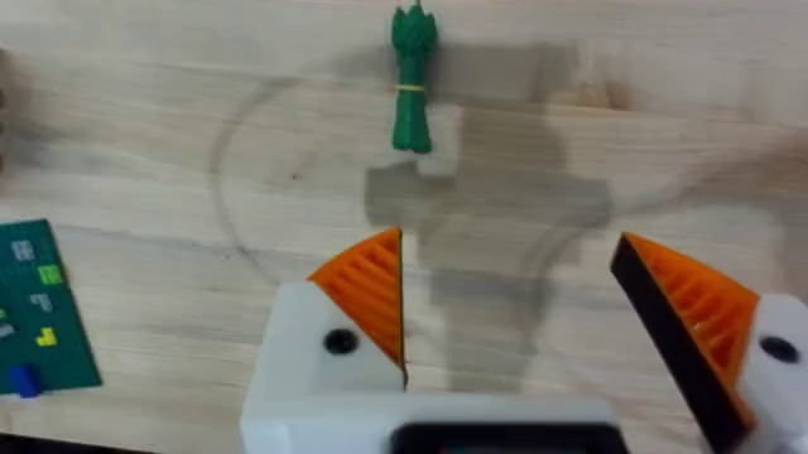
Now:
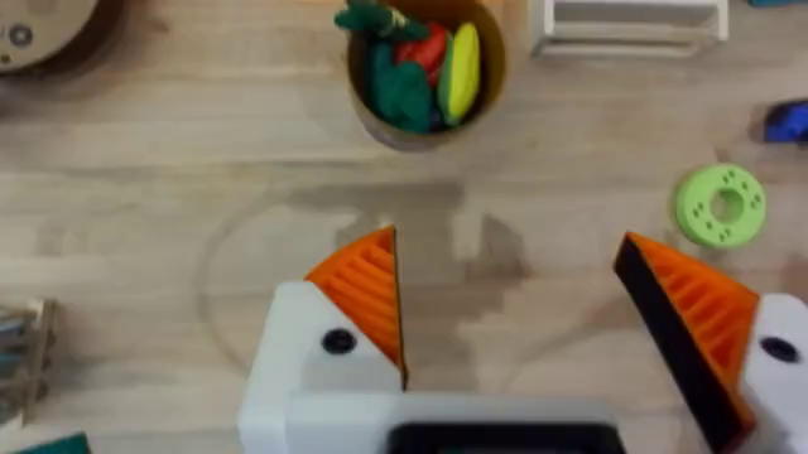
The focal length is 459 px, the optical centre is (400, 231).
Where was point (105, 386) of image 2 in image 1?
[67, 165]
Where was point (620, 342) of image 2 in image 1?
[729, 218]
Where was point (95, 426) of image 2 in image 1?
[59, 209]
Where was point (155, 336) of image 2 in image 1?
[122, 112]
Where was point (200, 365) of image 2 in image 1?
[175, 157]
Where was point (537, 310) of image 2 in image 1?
[623, 156]
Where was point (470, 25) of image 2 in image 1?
out of view
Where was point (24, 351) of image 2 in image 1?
out of view
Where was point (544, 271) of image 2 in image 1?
[650, 102]
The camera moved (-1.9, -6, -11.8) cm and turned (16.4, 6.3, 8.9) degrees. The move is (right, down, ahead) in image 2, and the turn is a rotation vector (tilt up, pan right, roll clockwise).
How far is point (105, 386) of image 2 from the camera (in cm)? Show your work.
In image 1: (67, 165)
Lens distortion: small
Without the rotation = (67, 165) rotated by (-16.4, -6.3, -8.9) degrees = (-20, 360)
Parallax in x = -20 - 105 = -125 px
Pixels from centre = -20 - 400 = -420 px
Depth = (focal length * move right - pixels from centre * move ahead) / parallax = (459 * (-1.9) - (-420) * (-11.8)) / (-125) = (-872.1 - 4956) / (-125) = -5828.1 / (-125) = 46.6 cm
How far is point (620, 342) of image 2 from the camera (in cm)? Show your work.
In image 1: (729, 218)
Lens distortion: small
Without the rotation = (729, 218) rotated by (-16.4, -6.3, -8.9) degrees = (667, 303)
Parallax in x = 667 - 620 = 47 px
Pixels from centre = 667 - 400 = 267 px
Depth = (focal length * move right - pixels from centre * move ahead) / parallax = (459 * (-1.9) - 267 * (-11.8)) / 47 = (-872.1 - (-3150.6)) / 47 = 2278.5 / 47 = 48.5 cm
